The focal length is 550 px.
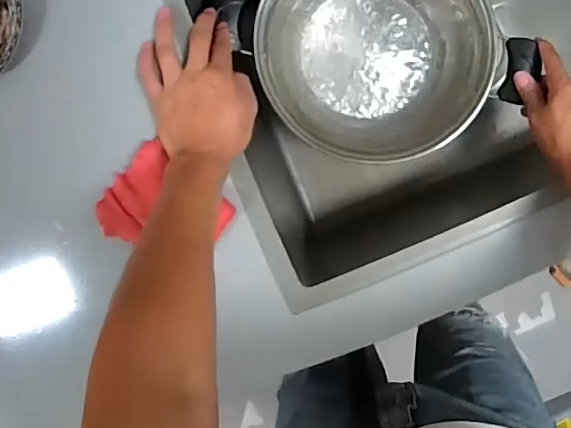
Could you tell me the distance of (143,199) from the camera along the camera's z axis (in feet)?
1.819

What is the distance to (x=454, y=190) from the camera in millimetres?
722

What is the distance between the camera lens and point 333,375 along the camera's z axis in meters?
0.708

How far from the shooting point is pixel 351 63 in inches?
28.56

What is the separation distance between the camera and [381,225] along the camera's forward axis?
2.443 feet

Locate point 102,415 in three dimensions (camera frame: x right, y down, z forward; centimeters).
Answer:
(-11.3, 12.2, 30.0)

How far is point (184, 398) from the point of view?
12.75 inches

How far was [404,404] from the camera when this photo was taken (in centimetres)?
63.3

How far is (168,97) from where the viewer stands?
1.728 ft

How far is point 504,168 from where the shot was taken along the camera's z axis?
69.9 cm
